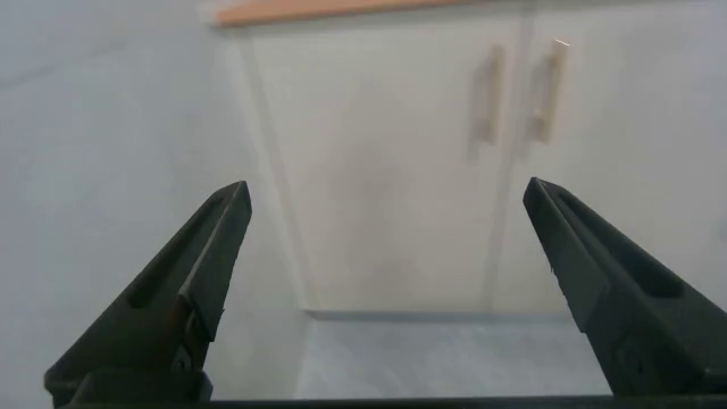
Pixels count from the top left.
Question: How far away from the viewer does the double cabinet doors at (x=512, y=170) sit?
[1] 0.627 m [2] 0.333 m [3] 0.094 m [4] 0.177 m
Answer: 1

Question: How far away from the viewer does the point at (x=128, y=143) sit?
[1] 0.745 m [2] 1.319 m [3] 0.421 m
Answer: 3

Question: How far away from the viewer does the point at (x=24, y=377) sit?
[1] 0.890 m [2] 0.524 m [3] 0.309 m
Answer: 3

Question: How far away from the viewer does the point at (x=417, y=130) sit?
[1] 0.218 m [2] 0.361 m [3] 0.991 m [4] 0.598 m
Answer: 4

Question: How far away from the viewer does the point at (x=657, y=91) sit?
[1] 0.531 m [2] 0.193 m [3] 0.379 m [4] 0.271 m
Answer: 1

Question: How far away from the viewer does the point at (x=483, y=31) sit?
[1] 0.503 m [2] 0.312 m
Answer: 1

